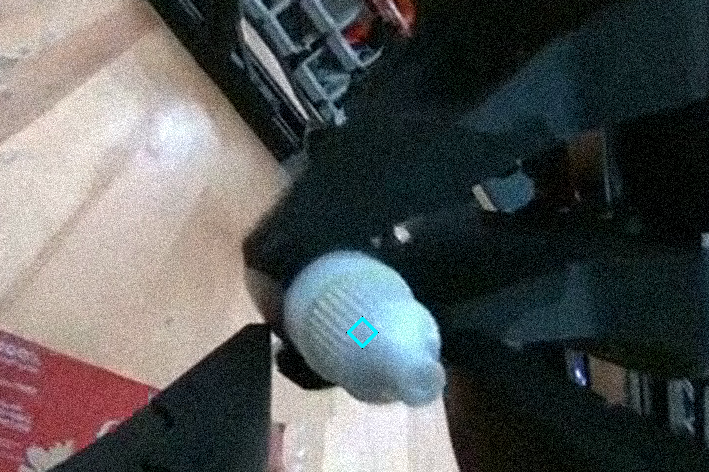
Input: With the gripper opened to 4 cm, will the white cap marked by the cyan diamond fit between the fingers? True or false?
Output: true
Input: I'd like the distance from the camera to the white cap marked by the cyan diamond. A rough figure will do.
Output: It's roughly 8 cm from the lens.
